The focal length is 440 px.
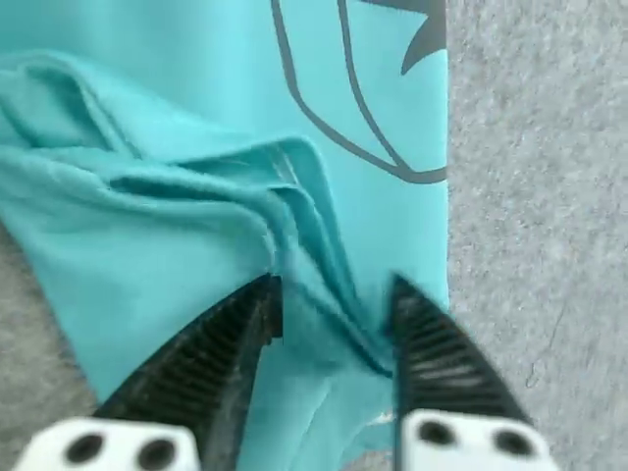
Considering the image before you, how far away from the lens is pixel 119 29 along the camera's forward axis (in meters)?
0.113

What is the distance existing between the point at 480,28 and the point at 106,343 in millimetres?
163

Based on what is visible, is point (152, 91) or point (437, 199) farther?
point (437, 199)

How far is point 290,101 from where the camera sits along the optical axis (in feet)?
0.442

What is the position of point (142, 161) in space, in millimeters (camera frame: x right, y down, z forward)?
(-44, -18, 118)

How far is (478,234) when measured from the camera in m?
0.189

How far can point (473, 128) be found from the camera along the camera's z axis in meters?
0.173

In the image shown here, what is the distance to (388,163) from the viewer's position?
0.152m

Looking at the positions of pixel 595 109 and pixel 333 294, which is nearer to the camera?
pixel 333 294

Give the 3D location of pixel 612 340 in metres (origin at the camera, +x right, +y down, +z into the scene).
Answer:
(0.175, 0.063, 0.256)

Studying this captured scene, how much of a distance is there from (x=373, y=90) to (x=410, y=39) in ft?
0.071

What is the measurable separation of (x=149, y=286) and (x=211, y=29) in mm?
72

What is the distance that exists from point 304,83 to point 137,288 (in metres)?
0.077

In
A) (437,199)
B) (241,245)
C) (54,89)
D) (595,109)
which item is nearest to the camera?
(54,89)

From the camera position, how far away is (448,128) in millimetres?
168

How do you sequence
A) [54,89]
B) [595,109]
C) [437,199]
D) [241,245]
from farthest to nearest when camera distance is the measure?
1. [595,109]
2. [437,199]
3. [241,245]
4. [54,89]

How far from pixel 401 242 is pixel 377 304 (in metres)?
0.023

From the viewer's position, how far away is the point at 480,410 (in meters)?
0.082

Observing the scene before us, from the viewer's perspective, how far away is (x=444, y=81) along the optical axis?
15.9 centimetres

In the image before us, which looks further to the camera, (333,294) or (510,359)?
(510,359)

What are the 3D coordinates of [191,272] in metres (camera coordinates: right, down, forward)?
(-0.034, 0.012, 0.130)

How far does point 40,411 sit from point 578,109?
0.232 meters

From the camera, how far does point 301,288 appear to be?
0.139 meters
